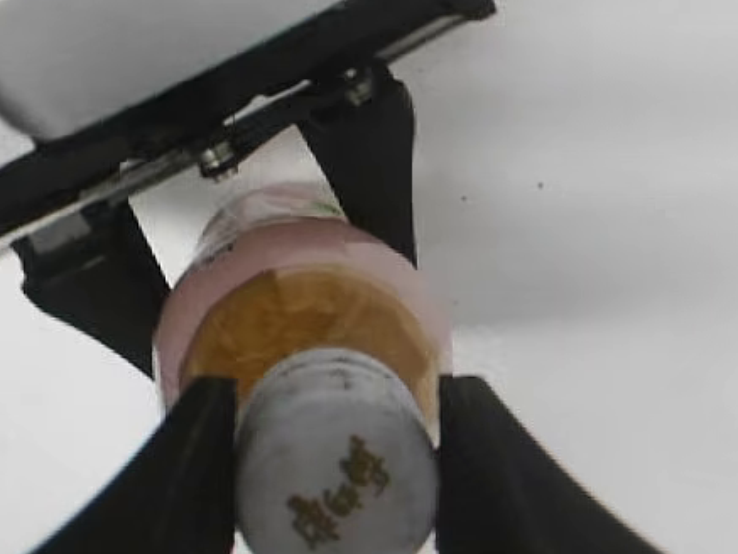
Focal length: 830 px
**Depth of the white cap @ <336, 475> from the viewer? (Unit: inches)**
approx. 4.0 inches

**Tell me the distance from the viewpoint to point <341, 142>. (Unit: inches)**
approx. 7.4 inches

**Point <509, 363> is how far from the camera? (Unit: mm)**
approx. 341 millimetres

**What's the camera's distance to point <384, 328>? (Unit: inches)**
approx. 5.7 inches

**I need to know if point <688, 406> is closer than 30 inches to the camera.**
yes

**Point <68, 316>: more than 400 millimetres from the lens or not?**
no

